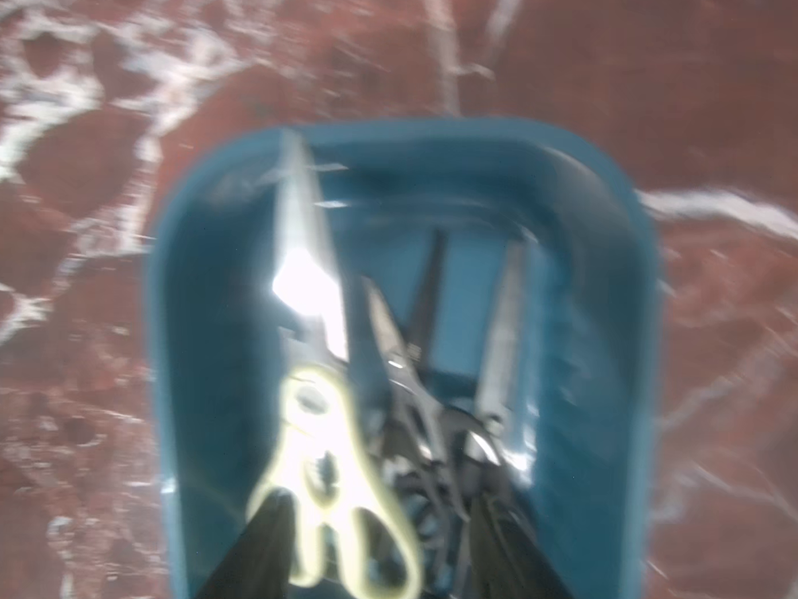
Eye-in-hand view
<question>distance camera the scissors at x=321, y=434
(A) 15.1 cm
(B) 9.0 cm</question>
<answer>(A) 15.1 cm</answer>
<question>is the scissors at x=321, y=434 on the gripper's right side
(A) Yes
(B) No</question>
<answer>(B) No</answer>
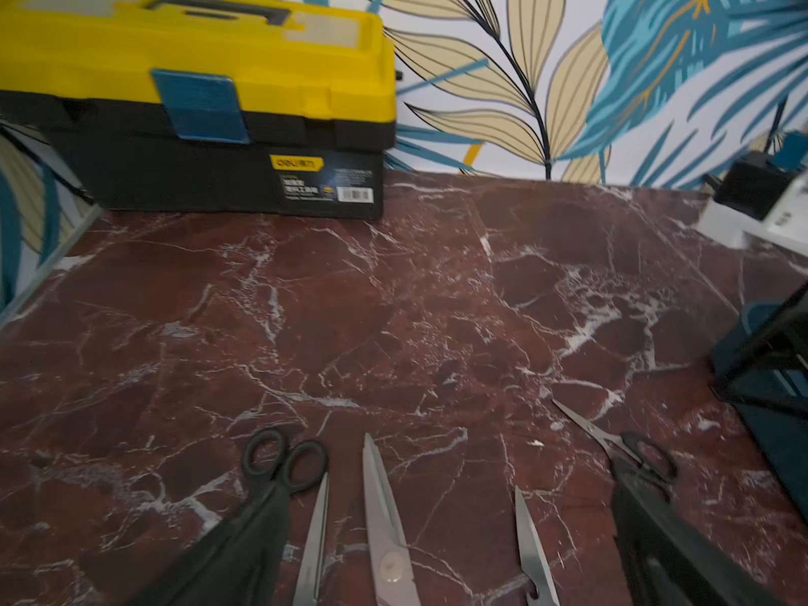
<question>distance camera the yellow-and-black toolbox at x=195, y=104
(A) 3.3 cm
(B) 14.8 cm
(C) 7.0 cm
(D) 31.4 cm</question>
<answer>(D) 31.4 cm</answer>
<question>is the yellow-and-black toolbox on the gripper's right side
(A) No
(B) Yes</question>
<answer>(A) No</answer>
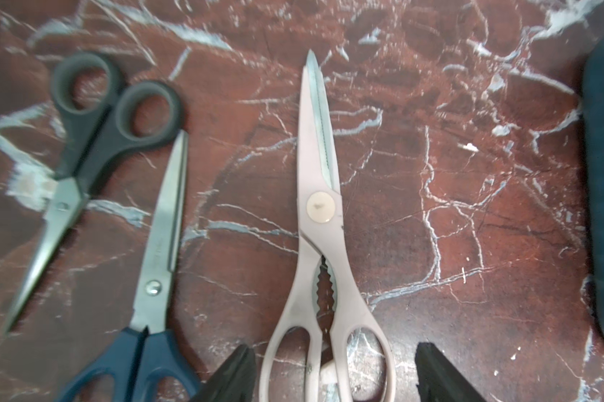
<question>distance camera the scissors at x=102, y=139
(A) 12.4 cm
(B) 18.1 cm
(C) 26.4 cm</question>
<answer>(A) 12.4 cm</answer>
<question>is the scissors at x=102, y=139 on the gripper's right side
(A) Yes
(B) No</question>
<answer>(B) No</answer>
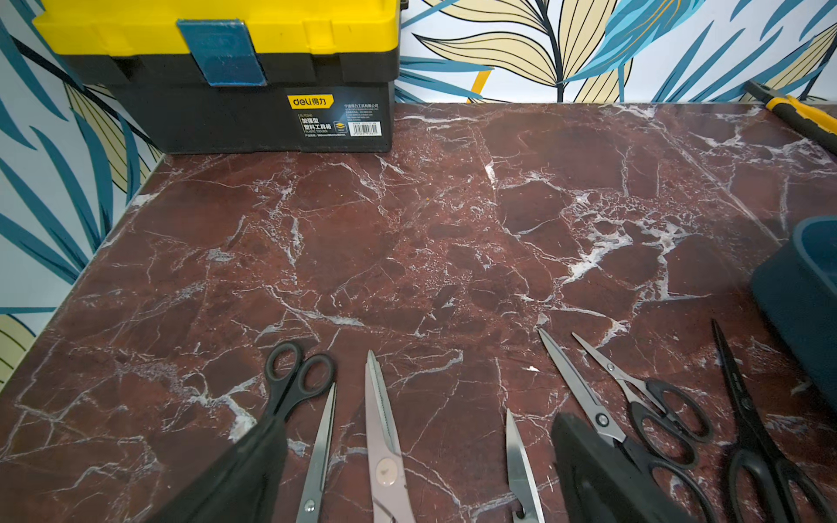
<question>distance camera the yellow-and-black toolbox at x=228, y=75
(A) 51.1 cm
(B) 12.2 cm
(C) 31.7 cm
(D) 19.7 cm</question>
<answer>(C) 31.7 cm</answer>
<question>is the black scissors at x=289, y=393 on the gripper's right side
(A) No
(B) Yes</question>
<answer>(A) No</answer>
